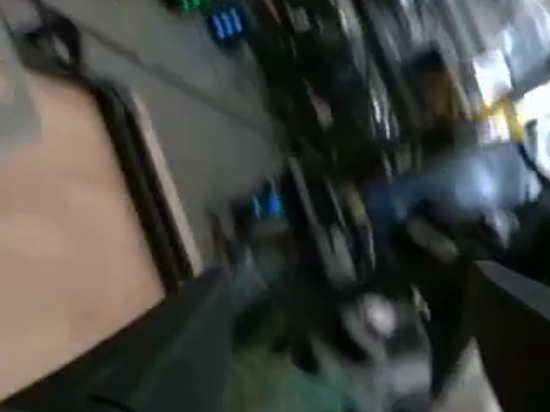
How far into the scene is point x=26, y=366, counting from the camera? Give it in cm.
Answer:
43.3 cm
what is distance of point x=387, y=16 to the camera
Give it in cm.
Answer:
469.6 cm
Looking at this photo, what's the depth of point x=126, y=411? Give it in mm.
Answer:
59 mm
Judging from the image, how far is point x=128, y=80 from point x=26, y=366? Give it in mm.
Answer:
3160 mm
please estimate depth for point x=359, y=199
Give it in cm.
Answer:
136.7 cm
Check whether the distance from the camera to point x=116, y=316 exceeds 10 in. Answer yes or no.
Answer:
yes
